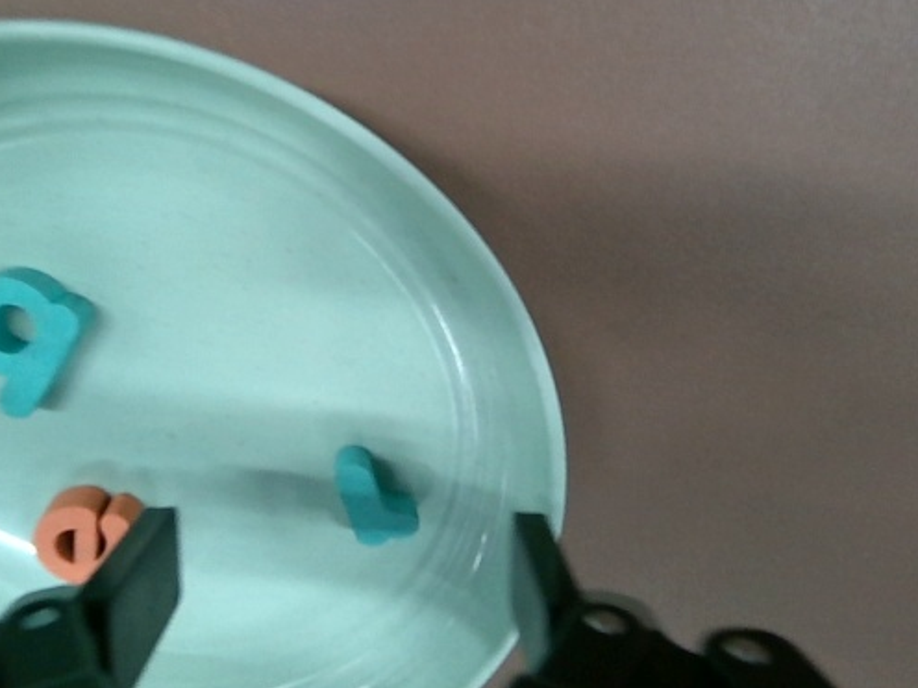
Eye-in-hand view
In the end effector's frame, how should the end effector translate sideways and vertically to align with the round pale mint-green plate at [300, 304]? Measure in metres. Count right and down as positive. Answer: (-0.011, -0.054)
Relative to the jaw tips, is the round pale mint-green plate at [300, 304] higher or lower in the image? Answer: higher
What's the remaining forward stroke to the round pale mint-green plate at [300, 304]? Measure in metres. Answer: 0.005
